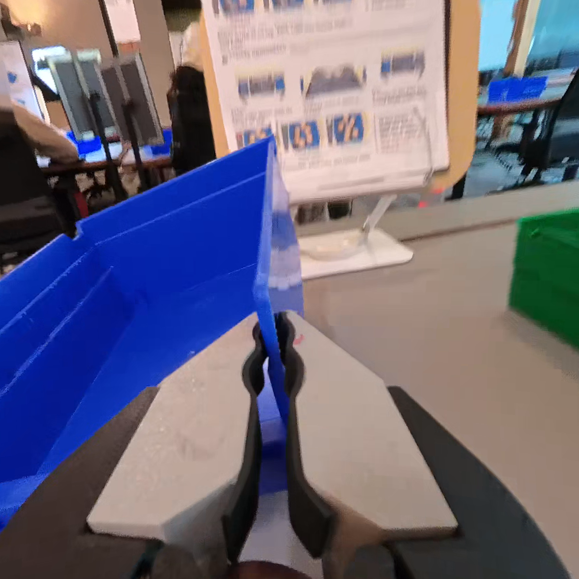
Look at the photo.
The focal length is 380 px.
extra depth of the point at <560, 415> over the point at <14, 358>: 0.073 m
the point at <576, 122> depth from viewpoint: 2.852 m
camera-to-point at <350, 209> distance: 2.560 m
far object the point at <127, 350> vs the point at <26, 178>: the point at <26, 178>
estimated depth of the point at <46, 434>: 0.234 m
